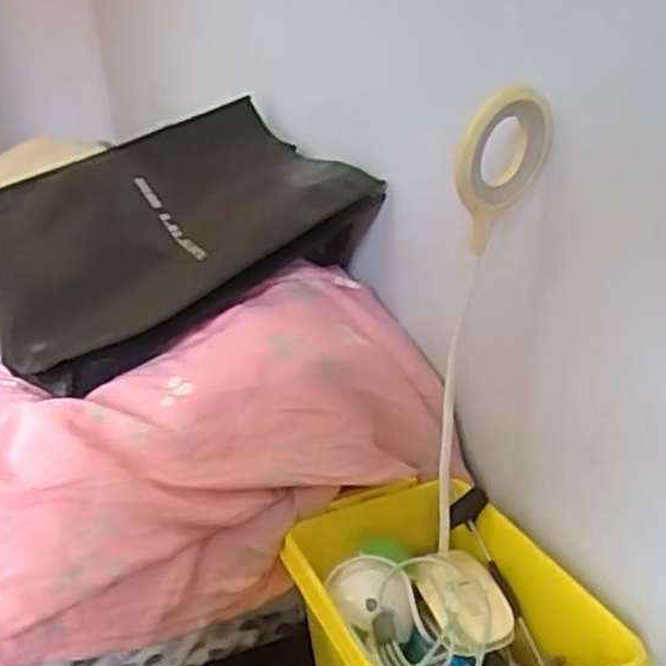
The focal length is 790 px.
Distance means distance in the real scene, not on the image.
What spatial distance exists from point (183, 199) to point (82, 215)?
5.10 inches

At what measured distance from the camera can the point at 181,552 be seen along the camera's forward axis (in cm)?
68.6

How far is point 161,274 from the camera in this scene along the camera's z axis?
909mm

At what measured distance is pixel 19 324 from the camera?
0.908 meters

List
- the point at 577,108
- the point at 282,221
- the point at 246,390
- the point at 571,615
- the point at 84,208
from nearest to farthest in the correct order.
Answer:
the point at 577,108, the point at 571,615, the point at 246,390, the point at 282,221, the point at 84,208

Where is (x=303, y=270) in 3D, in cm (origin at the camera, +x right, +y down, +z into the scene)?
(-3.5, -7.3, 92.8)

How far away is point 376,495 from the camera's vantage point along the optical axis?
764 millimetres

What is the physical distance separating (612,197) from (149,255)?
540 millimetres

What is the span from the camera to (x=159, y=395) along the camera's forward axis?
0.755 m

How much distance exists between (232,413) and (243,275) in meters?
0.180

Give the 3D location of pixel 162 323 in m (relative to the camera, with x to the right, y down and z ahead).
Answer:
(-0.176, -0.010, 0.817)

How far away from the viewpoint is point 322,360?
787 millimetres

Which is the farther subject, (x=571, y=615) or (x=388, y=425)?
(x=388, y=425)

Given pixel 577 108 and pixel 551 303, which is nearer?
pixel 577 108

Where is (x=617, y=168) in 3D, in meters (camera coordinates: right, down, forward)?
(0.228, -0.132, 0.639)

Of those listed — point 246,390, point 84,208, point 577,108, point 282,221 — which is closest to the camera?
point 577,108

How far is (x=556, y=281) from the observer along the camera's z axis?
71.1cm

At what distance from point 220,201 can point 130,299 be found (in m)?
0.185

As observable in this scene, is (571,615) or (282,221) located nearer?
(571,615)

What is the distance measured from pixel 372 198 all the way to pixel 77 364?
1.203 feet

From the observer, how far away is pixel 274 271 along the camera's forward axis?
87.3 cm

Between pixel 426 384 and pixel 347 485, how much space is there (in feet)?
0.560

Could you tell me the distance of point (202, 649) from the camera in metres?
0.800
